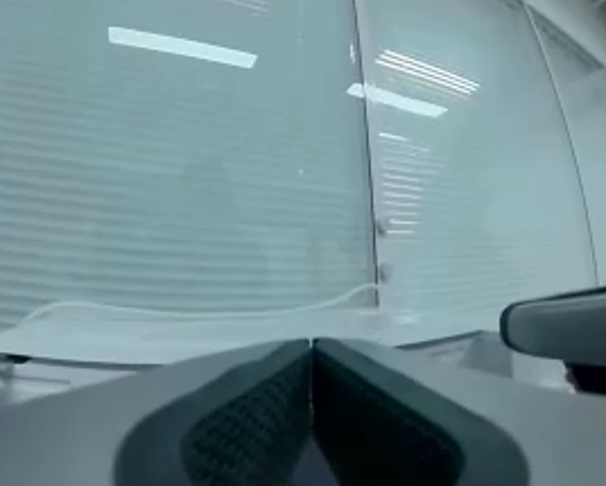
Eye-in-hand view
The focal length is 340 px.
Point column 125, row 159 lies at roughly 21.0 in from the camera.
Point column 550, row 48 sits 45.8 in from the camera.
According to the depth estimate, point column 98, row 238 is 20.3 in from the camera.
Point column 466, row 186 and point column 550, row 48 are 40.9 in apart.
